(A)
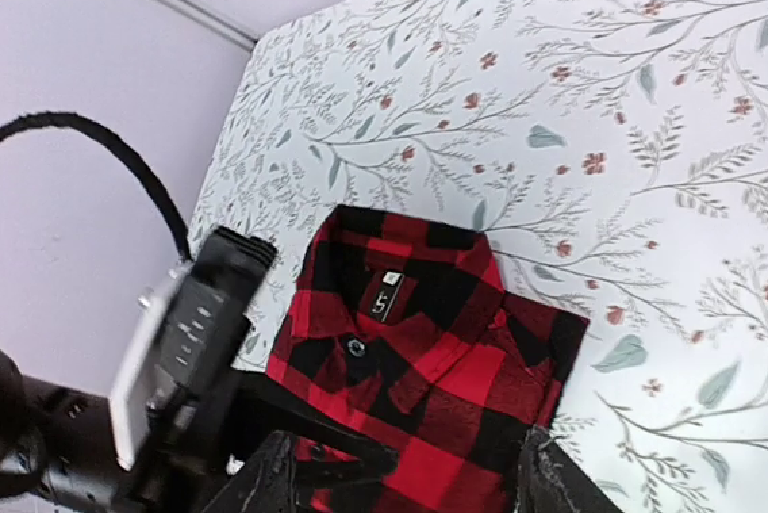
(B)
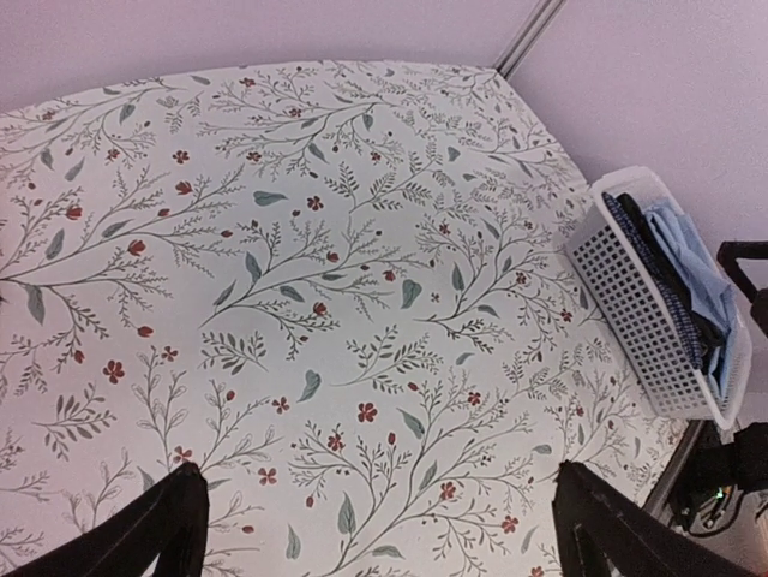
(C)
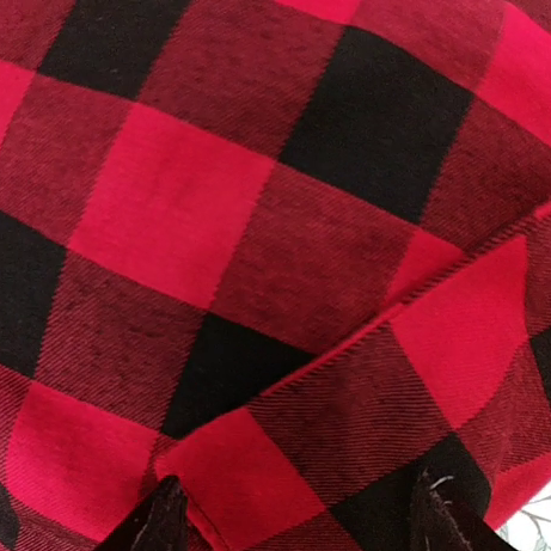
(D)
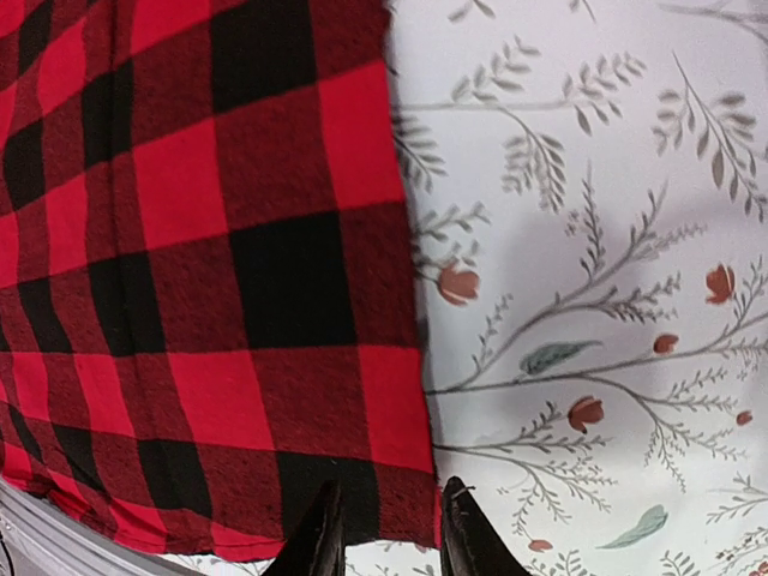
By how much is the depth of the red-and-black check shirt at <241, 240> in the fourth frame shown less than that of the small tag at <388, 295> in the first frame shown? 23 cm
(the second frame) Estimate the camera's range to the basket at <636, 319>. 42 cm
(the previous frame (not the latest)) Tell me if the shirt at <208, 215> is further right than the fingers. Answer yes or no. no
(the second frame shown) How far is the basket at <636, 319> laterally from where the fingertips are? 30 cm right
